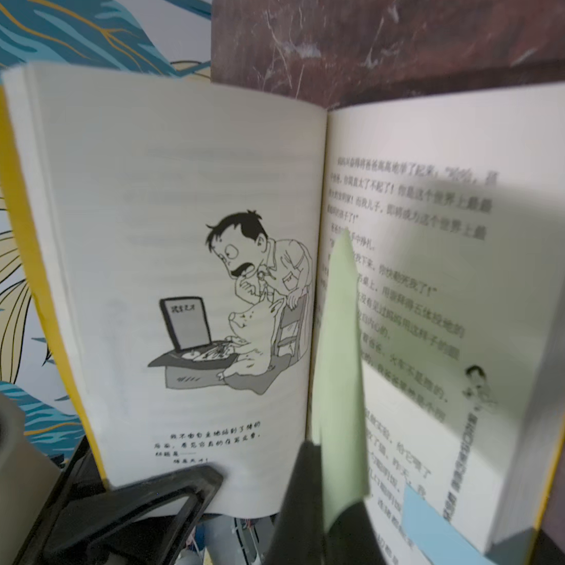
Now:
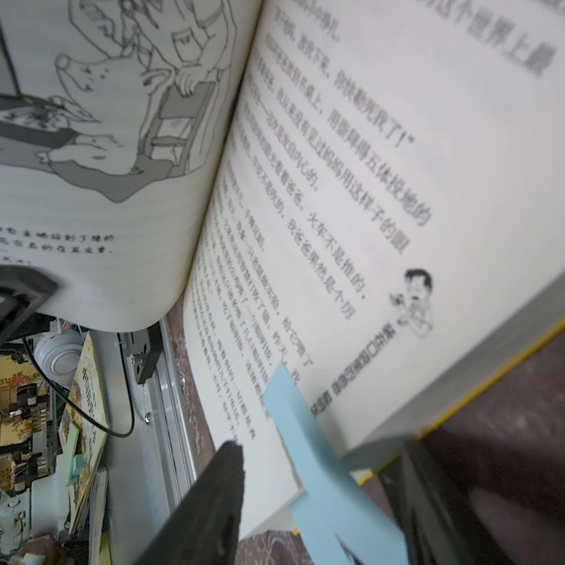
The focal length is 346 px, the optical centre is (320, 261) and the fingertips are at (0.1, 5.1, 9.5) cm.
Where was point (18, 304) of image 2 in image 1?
[197, 501]
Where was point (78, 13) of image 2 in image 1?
[239, 289]
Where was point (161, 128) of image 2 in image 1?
[282, 334]
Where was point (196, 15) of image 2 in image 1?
[292, 263]
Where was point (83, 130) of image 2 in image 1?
[241, 351]
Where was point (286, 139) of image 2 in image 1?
[359, 312]
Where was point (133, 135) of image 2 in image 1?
[267, 344]
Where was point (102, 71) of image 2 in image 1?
[250, 314]
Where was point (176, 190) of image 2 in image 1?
[294, 373]
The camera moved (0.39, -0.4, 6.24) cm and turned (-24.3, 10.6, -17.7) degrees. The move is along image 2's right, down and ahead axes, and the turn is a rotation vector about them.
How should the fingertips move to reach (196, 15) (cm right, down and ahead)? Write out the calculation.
In image 1: (292, 263)
Lens distortion: small, but non-square pixels can throw off triangulation
Estimated depth: about 9.9 cm
Right of the camera: about -3.5 cm
Down from the camera: about -6.6 cm
Offset = (right, down, depth) - fingertips = (-3.5, -6.6, 9.9) - (0.1, 5.1, 9.5) = (-3.6, -11.7, 0.4) cm
Between the fingers? no
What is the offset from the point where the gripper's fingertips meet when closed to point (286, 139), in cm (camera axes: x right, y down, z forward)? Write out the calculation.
In image 1: (359, 312)
Lens distortion: small, but non-square pixels can throw off triangulation
Estimated depth: about 10.7 cm
Right of the camera: about -1.0 cm
Down from the camera: about -3.5 cm
Offset = (right, down, depth) - fingertips = (-1.0, -3.5, 10.7) - (0.1, 5.1, 9.5) = (-1.1, -8.6, 1.2) cm
Between the fingers? no
